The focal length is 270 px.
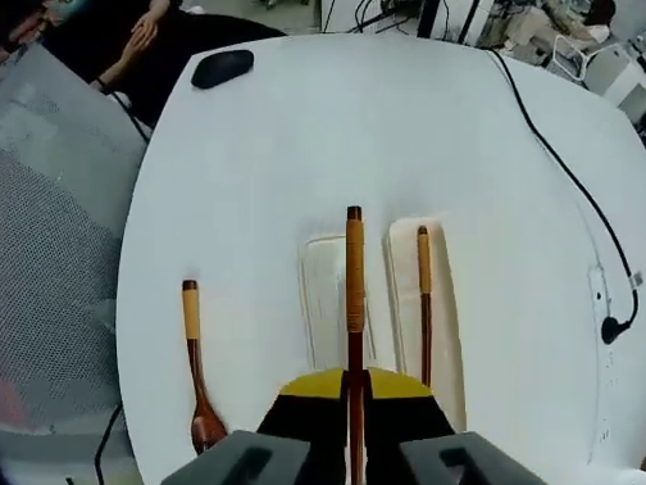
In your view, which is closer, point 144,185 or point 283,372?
point 283,372

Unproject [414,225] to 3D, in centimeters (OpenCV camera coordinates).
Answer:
(8.3, -1.6, 23.5)

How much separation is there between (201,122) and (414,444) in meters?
0.38

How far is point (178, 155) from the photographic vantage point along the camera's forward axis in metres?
0.29

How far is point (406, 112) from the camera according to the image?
30.1cm

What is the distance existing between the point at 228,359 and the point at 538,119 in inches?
21.18

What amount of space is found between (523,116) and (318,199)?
1.165ft

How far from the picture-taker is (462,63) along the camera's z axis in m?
0.35

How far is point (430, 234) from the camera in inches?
8.95

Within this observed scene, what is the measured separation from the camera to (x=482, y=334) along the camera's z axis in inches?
8.34

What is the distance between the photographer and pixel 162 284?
240 mm

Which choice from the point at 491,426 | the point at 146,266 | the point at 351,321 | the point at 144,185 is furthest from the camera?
the point at 144,185

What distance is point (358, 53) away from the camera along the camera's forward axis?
0.35m

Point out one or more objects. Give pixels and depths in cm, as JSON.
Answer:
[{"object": "round white table", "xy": [310, 116], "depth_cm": 30.2}, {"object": "amber handle", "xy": [192, 366], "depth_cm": 20.7}]

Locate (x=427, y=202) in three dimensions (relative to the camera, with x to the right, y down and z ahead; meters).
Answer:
(0.105, -0.042, 0.258)

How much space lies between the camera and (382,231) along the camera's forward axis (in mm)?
250

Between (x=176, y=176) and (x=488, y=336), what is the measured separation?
0.38 metres

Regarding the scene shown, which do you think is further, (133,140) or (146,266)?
(133,140)
